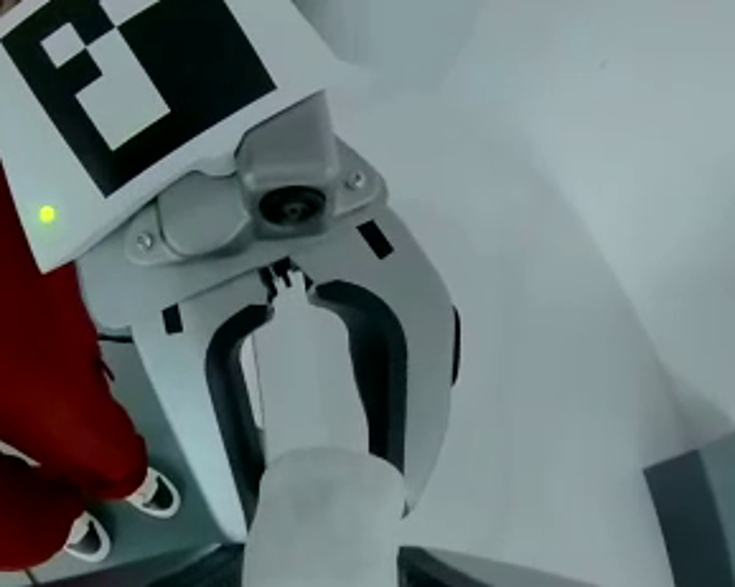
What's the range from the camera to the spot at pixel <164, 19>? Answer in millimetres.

90 millimetres from the camera.

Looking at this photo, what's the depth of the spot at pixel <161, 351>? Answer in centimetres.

Approximately 12.1 centimetres.

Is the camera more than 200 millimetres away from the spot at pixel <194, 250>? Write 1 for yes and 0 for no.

0

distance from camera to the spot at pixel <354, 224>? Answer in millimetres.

It's 133 millimetres away.

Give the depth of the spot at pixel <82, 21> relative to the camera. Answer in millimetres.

Its depth is about 82 millimetres.

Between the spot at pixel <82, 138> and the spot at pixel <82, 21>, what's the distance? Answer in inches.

That's roughly 1.4 inches.

